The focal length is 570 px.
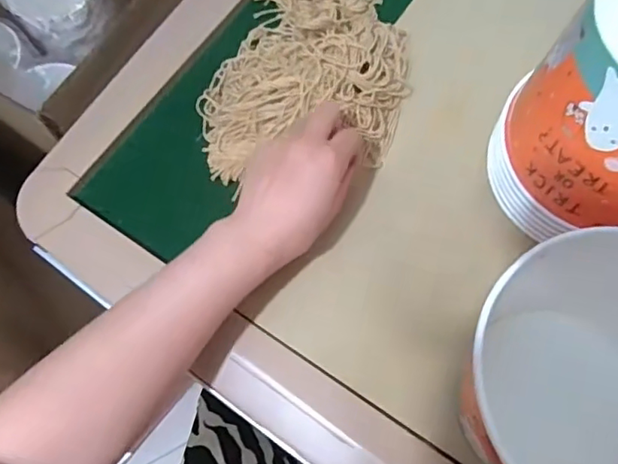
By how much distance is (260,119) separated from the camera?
0.471m

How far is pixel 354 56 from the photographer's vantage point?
47.4 centimetres

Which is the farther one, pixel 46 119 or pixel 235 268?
pixel 46 119

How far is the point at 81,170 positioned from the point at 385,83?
0.272m

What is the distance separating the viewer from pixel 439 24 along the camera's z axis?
1.753 ft

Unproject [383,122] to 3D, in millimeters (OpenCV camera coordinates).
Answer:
(64, -95, 486)

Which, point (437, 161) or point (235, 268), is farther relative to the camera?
point (437, 161)

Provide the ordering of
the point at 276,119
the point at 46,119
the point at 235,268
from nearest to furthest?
the point at 235,268, the point at 276,119, the point at 46,119

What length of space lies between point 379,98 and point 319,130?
0.336 ft

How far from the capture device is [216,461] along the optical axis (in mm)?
550

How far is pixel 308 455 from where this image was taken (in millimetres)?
429

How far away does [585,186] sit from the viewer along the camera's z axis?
0.377 meters

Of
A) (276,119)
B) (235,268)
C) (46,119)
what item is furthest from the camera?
(46,119)

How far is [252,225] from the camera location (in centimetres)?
38.0

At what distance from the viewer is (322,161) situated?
0.383 meters

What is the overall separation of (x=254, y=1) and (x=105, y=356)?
378 millimetres

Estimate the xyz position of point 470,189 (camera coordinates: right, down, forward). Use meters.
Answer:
(0.142, -0.038, 0.494)

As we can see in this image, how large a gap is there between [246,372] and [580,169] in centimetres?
27.9

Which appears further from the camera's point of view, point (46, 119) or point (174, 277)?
point (46, 119)

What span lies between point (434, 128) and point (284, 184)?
0.630 ft

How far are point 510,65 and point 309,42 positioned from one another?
18.5 centimetres

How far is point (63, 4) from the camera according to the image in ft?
3.183

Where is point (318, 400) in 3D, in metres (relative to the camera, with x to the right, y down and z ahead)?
(0.008, 0.141, 0.475)
